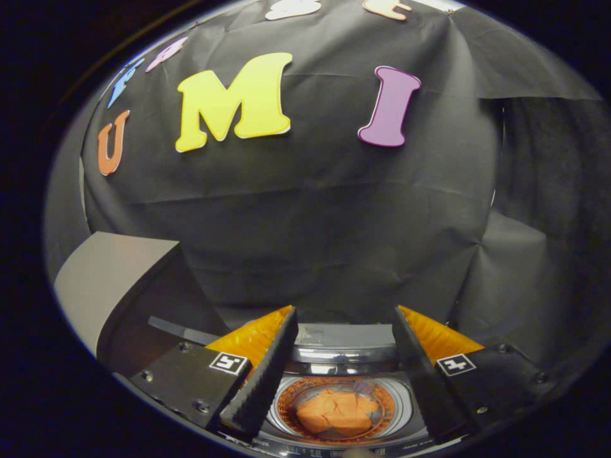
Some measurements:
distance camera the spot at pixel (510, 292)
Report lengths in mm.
Roughly 319 millimeters from the viewpoint.
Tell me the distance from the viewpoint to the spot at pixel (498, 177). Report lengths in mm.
Depth: 355 millimeters.
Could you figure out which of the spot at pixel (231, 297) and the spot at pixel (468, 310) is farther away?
the spot at pixel (231, 297)
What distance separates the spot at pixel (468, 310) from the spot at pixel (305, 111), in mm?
Straight line: 851 millimeters.
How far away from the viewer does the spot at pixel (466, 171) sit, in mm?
Around 402 millimeters.
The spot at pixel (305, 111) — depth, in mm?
Roughly 450 millimeters from the viewpoint.
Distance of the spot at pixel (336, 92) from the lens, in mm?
Its depth is about 412 millimeters.
